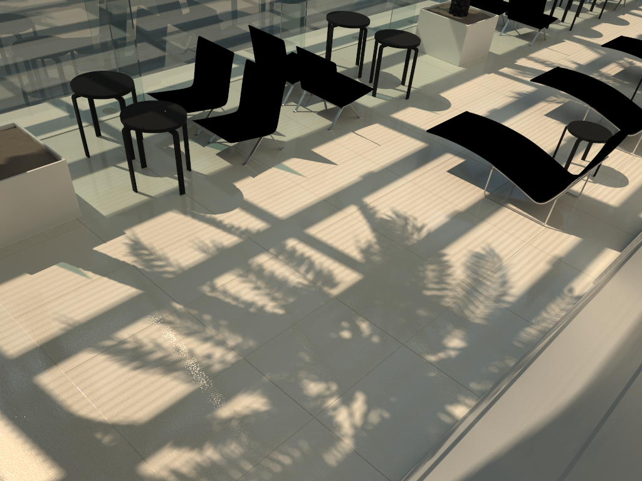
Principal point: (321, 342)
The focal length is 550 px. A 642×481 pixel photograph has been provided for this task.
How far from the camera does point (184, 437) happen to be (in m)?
3.99

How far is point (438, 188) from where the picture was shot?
21.9ft

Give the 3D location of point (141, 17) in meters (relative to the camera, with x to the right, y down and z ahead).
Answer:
(-2.21, -4.01, 6.73)

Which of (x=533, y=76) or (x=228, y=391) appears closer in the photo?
(x=228, y=391)

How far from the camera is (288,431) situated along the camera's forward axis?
4098mm

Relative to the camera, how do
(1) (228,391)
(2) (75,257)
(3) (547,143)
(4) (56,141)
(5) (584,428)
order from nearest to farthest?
(5) (584,428) → (1) (228,391) → (2) (75,257) → (4) (56,141) → (3) (547,143)

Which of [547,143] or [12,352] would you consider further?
[547,143]

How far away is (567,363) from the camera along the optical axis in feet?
2.55

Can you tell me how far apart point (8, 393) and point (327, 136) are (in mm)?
5126

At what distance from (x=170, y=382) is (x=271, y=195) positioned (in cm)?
286

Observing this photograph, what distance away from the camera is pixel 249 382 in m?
4.38

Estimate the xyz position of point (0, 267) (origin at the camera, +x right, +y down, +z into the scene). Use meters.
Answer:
(-2.97, -0.69, 5.06)

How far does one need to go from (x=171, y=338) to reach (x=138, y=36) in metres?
4.51

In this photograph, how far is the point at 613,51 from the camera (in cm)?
1076

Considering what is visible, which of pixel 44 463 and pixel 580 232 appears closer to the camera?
pixel 44 463

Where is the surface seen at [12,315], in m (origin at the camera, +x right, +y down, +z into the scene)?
(-2.63, -0.23, 4.66)

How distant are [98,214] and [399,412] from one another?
12.4 feet

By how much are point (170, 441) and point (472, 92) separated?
7.63 m

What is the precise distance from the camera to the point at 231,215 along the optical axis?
594 centimetres

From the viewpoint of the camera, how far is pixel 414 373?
15.1 feet

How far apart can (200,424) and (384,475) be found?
1.40 m

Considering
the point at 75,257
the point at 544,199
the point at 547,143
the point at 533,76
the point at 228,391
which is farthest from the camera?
the point at 533,76

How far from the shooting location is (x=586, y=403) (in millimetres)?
408
